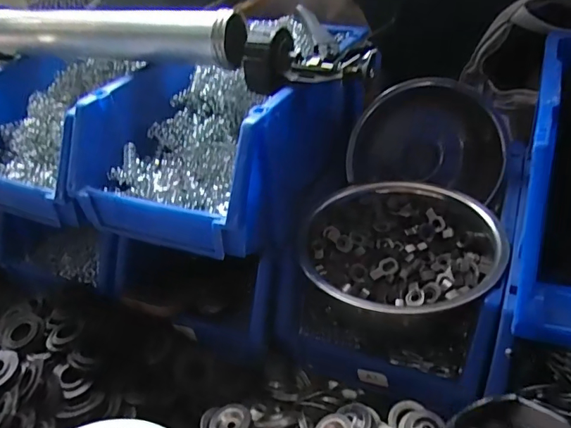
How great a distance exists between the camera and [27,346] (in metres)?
0.526

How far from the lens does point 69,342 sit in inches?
20.37

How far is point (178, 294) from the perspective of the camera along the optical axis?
551mm

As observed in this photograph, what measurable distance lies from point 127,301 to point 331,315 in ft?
0.761

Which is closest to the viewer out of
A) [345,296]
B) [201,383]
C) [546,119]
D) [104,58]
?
[546,119]

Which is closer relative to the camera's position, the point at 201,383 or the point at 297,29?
the point at 201,383

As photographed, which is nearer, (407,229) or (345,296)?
(345,296)

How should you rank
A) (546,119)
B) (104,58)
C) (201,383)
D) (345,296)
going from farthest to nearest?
(104,58) → (201,383) → (345,296) → (546,119)

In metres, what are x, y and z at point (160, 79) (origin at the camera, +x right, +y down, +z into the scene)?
(-0.146, -0.157, 0.566)

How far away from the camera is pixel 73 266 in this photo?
0.644 meters

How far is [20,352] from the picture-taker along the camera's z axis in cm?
51.7

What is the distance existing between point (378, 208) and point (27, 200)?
0.389 meters

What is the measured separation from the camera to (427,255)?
518 millimetres

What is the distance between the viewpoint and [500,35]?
59.6 cm

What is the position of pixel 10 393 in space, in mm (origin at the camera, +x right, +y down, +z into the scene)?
(-264, 173, 465)

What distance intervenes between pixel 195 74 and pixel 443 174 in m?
0.345

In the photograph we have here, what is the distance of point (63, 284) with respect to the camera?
1.987 feet

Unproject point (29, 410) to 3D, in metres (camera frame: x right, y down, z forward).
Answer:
(-0.243, 0.187, 0.459)

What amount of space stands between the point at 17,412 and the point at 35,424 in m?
0.021

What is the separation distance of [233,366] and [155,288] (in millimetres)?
126

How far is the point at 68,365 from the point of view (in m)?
0.499

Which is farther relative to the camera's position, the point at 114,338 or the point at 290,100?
the point at 114,338

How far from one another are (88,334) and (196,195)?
0.662ft
